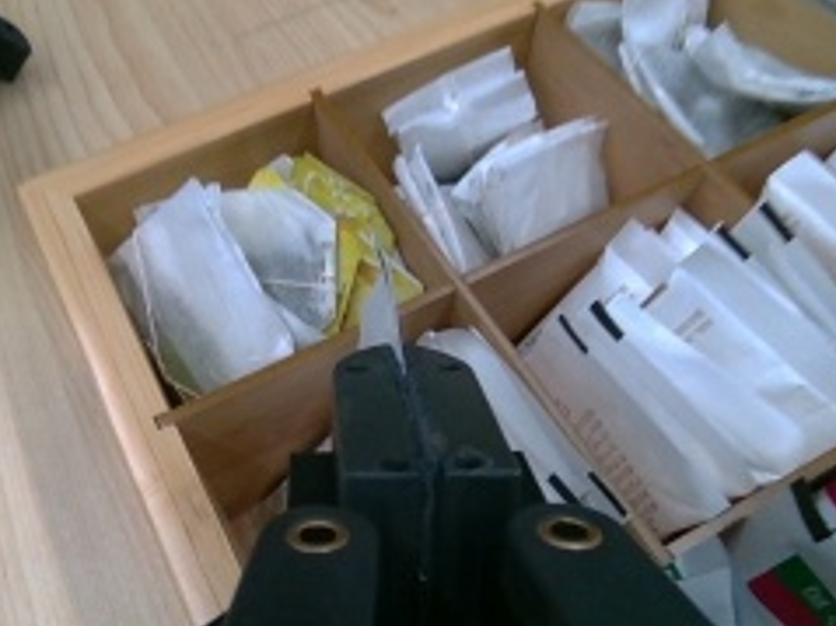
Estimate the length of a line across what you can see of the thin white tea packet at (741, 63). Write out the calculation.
True span ≈ 4.1 cm
Endpoints: (691, 38), (822, 104)
Apparent span = √((822 − 691)² + (104 − 38)²) = 147 px
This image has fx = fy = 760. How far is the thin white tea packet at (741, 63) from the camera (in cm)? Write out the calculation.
Distance from the camera = focal length × true span ÷ apparent span = 760 × 4.1 ÷ 147 = 21.2 cm
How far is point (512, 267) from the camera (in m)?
0.17
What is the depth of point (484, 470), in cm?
7.9
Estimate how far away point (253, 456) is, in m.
0.18
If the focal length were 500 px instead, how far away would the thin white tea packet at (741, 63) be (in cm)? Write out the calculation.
Distance from the camera = focal length × true span ÷ apparent span = 500 × 4.1 ÷ 147 = 13.9 cm
